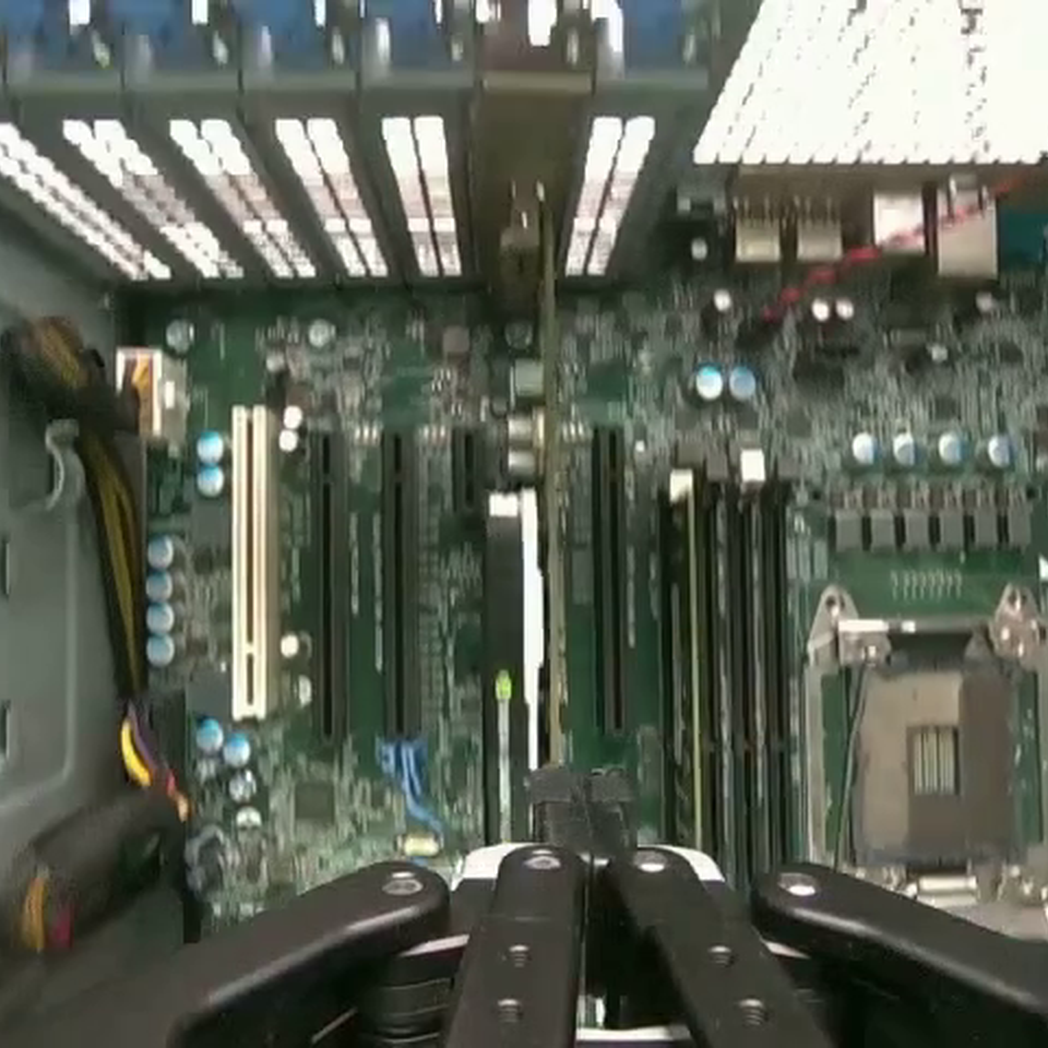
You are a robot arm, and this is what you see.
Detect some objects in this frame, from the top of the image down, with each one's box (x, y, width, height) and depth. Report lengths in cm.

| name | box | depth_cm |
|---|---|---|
| red wire | [762, 179, 258, 142] | 22.4 |
| black cable bundle | [0, 317, 186, 497] | 18.5 |
| blue wire | [378, 740, 65, 96] | 24.2 |

